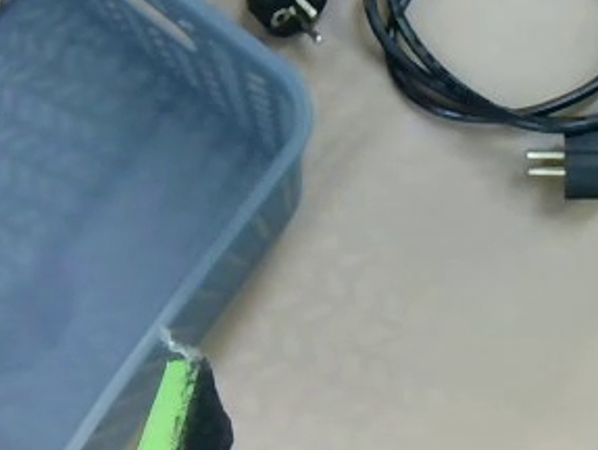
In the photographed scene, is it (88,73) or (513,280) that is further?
(88,73)

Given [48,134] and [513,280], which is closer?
[513,280]

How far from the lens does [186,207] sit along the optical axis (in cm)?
38.0

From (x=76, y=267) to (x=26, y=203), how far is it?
4.5 cm

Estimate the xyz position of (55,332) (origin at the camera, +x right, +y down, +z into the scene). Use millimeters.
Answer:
(-127, 56, 378)

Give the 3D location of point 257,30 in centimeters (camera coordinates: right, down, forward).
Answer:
(-2.4, -10.2, 39.1)

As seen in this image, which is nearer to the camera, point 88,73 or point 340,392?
point 340,392

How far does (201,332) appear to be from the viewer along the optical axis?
1.117ft

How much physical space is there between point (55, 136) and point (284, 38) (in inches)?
5.25

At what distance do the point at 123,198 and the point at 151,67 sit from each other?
0.230 ft

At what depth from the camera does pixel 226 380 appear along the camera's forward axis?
369 mm

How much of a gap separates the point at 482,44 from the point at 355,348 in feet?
0.56

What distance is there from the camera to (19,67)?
1.306 feet

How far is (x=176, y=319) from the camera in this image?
256 millimetres

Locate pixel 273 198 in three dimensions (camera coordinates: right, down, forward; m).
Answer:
(-0.009, -0.009, 0.277)

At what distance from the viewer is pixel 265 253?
14.50 inches

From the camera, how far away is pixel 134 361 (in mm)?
247

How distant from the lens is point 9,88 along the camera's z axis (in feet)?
1.30

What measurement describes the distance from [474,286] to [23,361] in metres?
0.23

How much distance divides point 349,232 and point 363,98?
6.9 cm

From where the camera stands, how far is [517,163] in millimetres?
371
